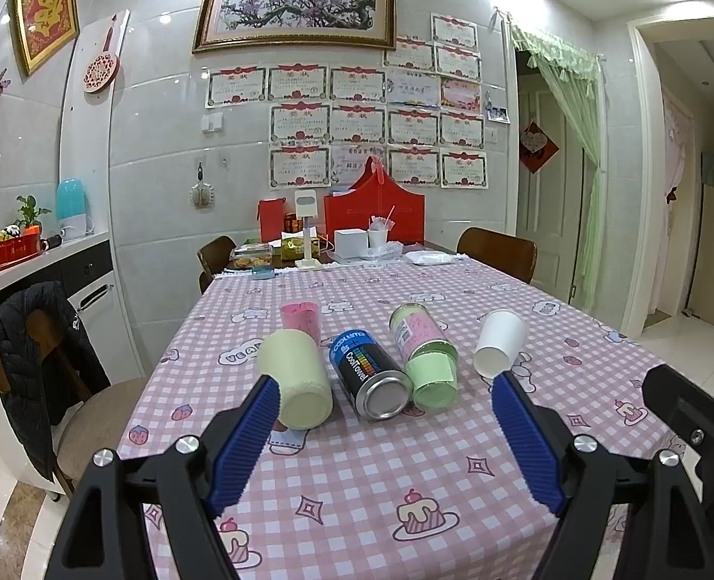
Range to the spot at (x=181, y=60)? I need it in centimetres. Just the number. 106.4
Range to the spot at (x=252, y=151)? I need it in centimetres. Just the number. 129.3
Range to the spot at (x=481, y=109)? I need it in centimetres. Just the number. 144.4
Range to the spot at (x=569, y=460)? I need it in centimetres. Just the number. 6.3
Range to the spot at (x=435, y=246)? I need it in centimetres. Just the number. 128.0
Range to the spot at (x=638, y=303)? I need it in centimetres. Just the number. 168.7
